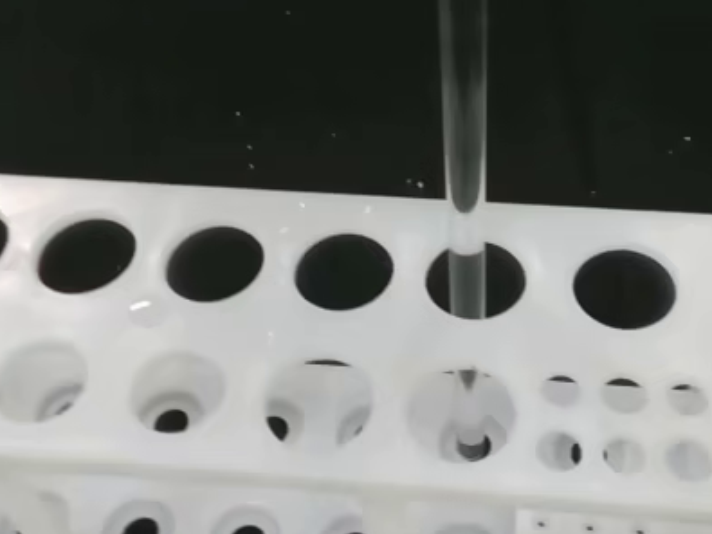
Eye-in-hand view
nearer item, the spot at (134, 168) vs the spot at (606, 430):
spot at (606, 430)
z offset the spot at (123, 112) from the spot at (548, 269) (mm):
159
the spot at (379, 114) z-depth (mm):
382
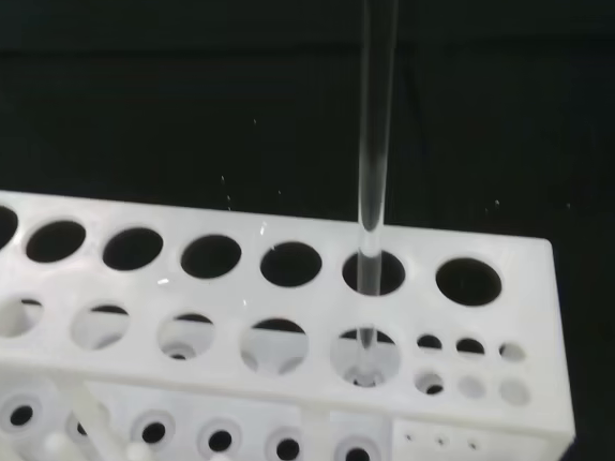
nearer item, the spot at (129, 398) vs the spot at (595, 144):
spot at (129, 398)
the spot at (551, 170) z-depth (mm):
374
